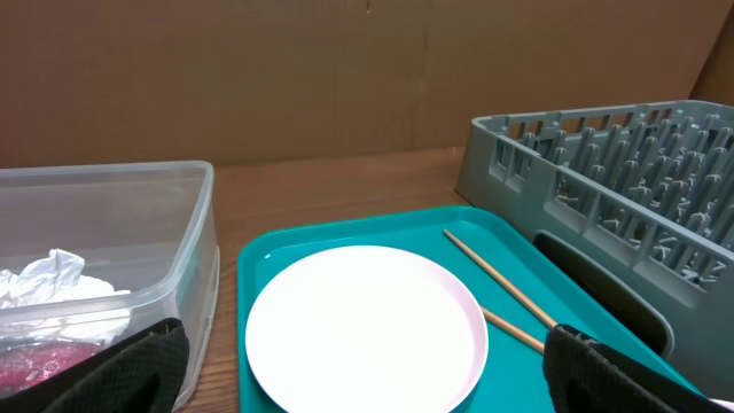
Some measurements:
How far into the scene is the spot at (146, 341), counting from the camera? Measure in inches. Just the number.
3.1
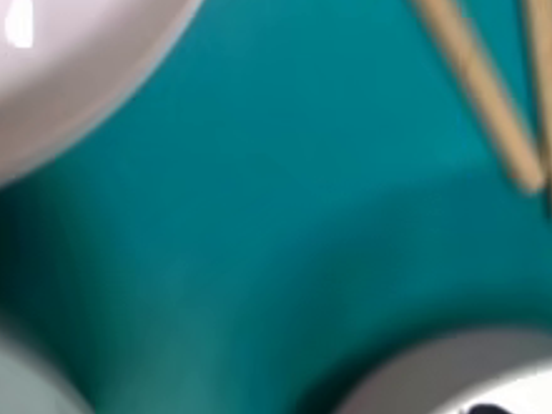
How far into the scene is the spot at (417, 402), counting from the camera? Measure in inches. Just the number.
7.6
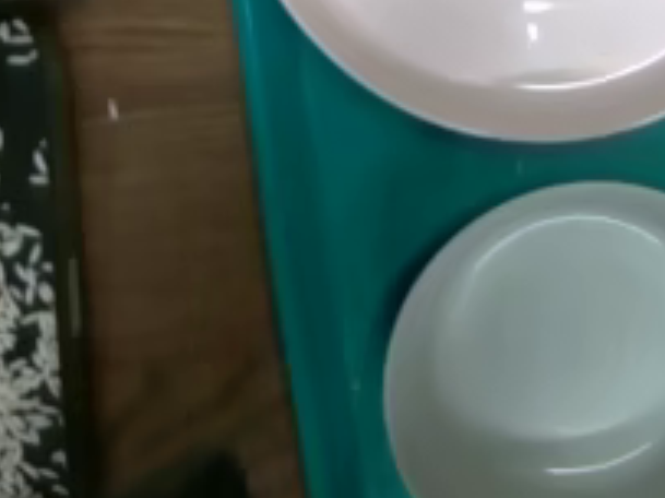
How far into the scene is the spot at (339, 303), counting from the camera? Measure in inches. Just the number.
14.1
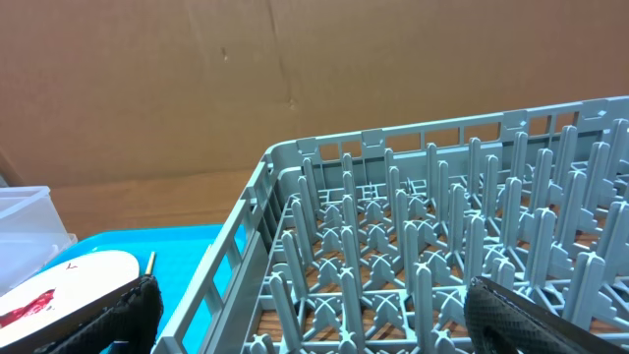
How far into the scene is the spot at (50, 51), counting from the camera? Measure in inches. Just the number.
24.9
